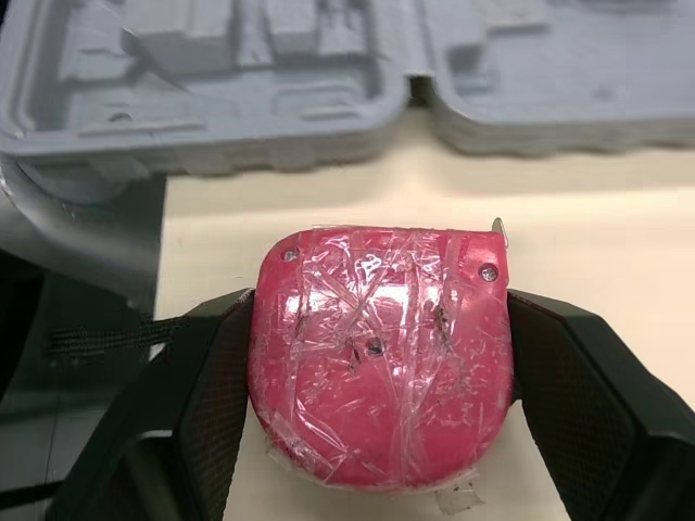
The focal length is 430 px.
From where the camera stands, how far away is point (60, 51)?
0.135 metres

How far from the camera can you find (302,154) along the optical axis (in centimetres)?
11.9

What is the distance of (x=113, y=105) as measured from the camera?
0.431 feet

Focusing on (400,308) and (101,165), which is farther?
(101,165)

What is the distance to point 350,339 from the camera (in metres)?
0.088

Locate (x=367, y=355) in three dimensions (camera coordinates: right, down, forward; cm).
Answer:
(0.4, 1.8, 8.6)

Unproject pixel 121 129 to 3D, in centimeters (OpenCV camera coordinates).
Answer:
(-6.1, -3.7, 11.2)

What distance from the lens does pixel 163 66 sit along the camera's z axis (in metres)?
0.134

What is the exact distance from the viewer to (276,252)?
0.099 meters

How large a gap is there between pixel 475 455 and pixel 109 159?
11.7 cm

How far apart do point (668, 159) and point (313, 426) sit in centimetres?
13.2

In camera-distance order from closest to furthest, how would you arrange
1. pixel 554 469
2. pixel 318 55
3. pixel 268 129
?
pixel 554 469 → pixel 268 129 → pixel 318 55

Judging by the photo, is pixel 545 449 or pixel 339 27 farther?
pixel 339 27

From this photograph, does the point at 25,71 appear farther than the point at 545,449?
Yes

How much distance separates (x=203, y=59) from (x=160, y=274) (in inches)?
2.73

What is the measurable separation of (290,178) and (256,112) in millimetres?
24

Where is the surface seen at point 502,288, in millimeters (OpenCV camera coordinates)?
(34, 5, 94)

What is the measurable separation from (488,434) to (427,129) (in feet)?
0.300

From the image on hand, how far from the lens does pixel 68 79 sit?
0.133 m

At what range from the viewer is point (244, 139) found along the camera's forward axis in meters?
0.111

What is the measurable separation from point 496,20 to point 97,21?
13.3 cm

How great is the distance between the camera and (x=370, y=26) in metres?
0.128

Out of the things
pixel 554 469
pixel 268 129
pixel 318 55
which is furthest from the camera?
pixel 318 55
